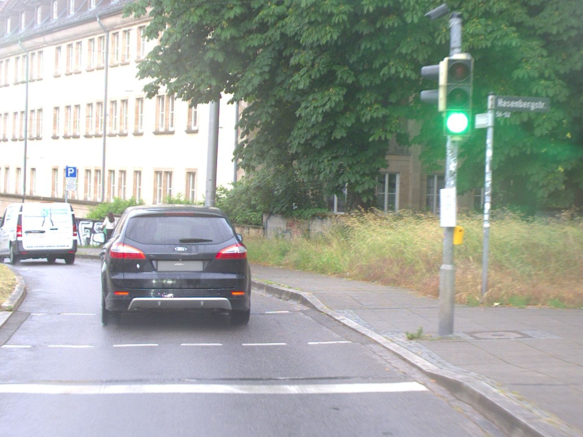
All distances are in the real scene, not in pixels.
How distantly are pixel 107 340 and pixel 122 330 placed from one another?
515 mm

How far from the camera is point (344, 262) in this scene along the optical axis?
2812cm

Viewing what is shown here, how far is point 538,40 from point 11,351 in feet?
64.2

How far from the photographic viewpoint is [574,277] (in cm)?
1982

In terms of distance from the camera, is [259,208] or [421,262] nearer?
[421,262]

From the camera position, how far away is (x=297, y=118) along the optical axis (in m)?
36.9

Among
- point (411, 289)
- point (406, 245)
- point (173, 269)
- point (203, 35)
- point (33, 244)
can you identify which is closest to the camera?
point (173, 269)

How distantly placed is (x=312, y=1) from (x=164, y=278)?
49.0ft

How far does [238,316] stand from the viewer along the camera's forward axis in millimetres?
16380

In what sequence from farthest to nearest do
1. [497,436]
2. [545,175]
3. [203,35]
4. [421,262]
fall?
[203,35]
[545,175]
[421,262]
[497,436]

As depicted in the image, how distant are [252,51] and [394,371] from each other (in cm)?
2291

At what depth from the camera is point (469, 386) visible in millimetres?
10615

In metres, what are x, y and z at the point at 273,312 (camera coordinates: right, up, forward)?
(-0.26, -1.31, 19.24)

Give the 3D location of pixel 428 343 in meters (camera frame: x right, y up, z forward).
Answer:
(1.45, -1.32, 14.63)

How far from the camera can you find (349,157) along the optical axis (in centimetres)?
3491

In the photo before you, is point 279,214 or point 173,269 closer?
point 173,269

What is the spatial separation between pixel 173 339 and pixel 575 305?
632 centimetres

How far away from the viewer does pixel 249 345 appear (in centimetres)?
1505

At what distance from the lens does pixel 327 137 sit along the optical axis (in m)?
33.8

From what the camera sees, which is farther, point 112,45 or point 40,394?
point 112,45

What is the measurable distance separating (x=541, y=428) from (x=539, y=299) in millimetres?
10788

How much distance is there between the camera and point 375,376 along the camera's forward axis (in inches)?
485

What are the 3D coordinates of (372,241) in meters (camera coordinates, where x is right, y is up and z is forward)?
(1.78, -0.51, 30.48)
